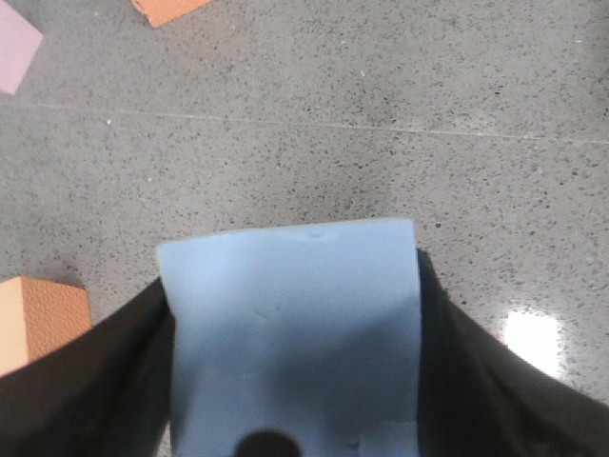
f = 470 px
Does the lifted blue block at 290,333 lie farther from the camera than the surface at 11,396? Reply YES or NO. YES.
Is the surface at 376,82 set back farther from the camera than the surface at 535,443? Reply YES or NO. YES.
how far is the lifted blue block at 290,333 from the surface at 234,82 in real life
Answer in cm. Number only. 28.6
